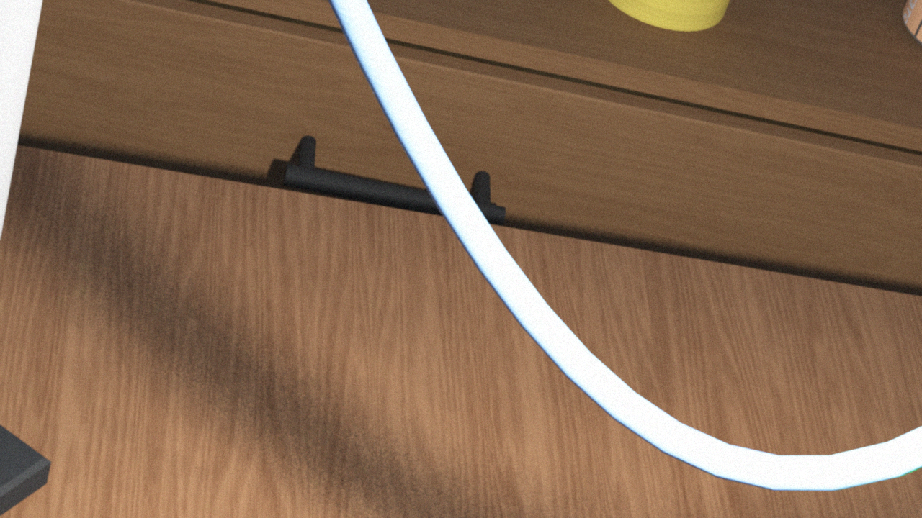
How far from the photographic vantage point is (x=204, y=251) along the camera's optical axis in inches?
38.29

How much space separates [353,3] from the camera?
627mm

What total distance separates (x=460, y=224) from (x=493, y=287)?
19 mm

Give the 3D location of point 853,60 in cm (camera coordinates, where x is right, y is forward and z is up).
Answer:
(20.1, 120.9, 10.1)

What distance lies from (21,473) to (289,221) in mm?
211

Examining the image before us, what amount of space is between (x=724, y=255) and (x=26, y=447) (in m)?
0.47

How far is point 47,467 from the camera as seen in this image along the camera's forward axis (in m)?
0.84

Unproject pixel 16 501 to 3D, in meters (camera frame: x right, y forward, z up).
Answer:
(-0.156, 0.835, -0.085)

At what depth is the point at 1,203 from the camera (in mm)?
750

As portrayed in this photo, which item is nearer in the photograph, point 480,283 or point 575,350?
point 575,350

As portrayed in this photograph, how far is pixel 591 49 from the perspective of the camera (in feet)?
3.79

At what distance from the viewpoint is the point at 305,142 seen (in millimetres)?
1156

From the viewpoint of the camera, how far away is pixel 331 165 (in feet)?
3.84

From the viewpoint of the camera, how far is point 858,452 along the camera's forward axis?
1.958 ft

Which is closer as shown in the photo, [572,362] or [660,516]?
[572,362]

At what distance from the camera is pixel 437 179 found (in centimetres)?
63.4

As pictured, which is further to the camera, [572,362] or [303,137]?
[303,137]

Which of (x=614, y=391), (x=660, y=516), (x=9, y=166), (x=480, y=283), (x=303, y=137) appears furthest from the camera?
(x=303, y=137)

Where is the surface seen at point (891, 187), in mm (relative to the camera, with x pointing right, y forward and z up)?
(215, 1183, 36)

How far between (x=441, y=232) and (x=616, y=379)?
39.4cm

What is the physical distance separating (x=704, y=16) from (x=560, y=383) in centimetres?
29.3

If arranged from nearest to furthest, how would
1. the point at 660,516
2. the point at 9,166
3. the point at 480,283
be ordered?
1. the point at 9,166
2. the point at 660,516
3. the point at 480,283

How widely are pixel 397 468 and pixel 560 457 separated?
0.07m
